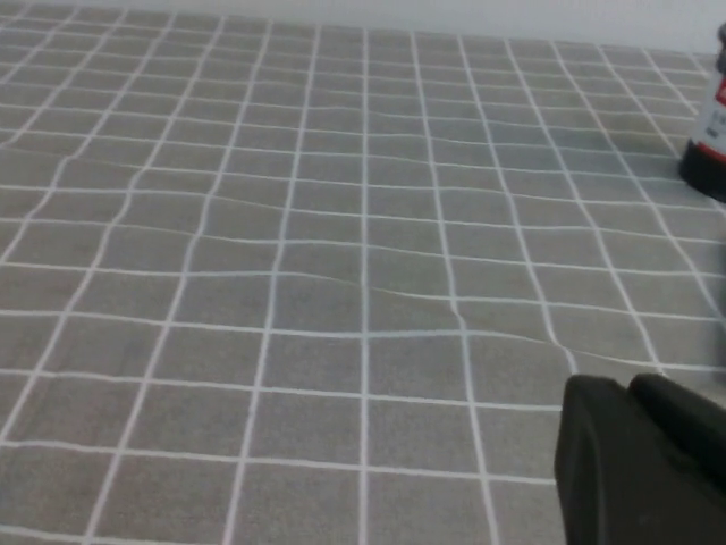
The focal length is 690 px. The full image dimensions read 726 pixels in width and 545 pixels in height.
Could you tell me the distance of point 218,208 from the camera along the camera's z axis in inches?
16.75

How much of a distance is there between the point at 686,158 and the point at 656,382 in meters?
0.44

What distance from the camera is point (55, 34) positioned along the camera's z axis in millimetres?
651

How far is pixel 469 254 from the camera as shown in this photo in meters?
0.40

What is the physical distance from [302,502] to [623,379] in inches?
6.46

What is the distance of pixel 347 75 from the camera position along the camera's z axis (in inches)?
24.32

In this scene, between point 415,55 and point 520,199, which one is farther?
point 415,55

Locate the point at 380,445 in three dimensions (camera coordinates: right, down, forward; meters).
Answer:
(0.010, 0.068, 0.286)

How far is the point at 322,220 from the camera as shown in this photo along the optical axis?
1.383 ft

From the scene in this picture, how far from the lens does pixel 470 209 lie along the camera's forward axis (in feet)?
1.46

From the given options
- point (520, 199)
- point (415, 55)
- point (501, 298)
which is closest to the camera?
point (501, 298)

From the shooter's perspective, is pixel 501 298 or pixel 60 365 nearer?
pixel 60 365

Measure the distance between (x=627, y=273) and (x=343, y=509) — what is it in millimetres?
230

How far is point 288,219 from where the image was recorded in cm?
42.0

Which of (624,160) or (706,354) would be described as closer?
(706,354)

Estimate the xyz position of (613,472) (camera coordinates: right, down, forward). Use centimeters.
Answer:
(3.0, 2.2, 8.0)

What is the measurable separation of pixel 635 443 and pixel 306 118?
1.580ft

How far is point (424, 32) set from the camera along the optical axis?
72.6cm

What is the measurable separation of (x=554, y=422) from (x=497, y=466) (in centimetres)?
3.8

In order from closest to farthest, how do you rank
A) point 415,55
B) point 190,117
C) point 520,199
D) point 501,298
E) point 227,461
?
point 227,461
point 501,298
point 520,199
point 190,117
point 415,55

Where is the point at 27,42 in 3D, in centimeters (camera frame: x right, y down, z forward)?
(-29.8, -21.8, 63.1)

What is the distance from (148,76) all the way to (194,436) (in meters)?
0.40

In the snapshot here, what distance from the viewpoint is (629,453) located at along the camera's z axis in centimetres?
8.4
